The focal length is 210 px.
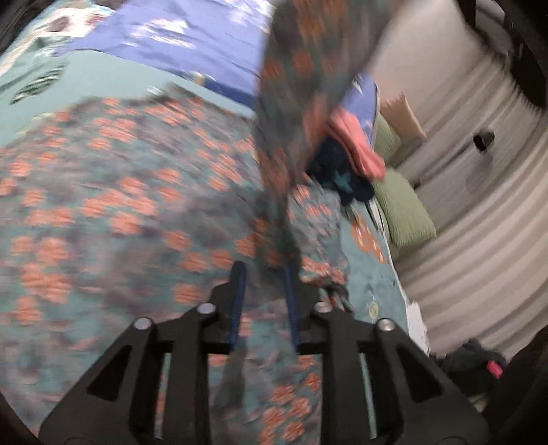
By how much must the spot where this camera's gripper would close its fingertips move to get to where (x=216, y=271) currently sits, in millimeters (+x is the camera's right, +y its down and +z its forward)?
(-39, 10, 34)

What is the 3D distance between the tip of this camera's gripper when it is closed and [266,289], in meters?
0.062

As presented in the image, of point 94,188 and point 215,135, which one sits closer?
point 94,188

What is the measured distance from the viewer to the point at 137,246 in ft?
0.447

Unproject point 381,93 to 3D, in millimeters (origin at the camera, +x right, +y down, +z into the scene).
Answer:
(894, -950, 1233)

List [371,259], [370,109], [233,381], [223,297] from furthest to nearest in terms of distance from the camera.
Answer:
[370,109] > [371,259] > [233,381] > [223,297]

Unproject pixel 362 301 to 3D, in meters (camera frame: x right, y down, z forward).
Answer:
(0.141, 0.123, 0.264)

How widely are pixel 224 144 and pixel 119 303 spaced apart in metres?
0.241

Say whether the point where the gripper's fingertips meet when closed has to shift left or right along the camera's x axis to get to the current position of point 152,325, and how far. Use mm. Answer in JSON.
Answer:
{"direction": "left", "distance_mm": 43}

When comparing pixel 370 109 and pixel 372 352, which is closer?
pixel 372 352

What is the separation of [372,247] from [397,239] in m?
0.808

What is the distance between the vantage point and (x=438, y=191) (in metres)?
1.093

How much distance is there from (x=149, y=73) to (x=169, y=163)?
0.312 m

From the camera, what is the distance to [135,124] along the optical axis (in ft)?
0.667

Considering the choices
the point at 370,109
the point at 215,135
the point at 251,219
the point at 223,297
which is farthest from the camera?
the point at 370,109

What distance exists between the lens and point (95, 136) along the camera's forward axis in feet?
0.527

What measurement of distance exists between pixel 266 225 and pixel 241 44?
2.890 ft

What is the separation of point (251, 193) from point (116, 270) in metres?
0.176

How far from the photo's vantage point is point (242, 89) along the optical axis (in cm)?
60.9

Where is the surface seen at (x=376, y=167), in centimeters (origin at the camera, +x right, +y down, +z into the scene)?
(22.3, -9.8, 37.1)

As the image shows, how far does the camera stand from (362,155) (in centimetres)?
35.1

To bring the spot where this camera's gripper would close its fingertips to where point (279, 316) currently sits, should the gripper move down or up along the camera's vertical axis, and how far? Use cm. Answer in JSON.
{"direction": "down", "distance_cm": 5.4}

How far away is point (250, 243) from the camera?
0.207 meters

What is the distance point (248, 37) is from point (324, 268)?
100.3 centimetres

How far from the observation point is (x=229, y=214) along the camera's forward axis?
213 mm

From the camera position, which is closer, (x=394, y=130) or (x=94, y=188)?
(x=94, y=188)

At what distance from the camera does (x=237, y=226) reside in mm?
210
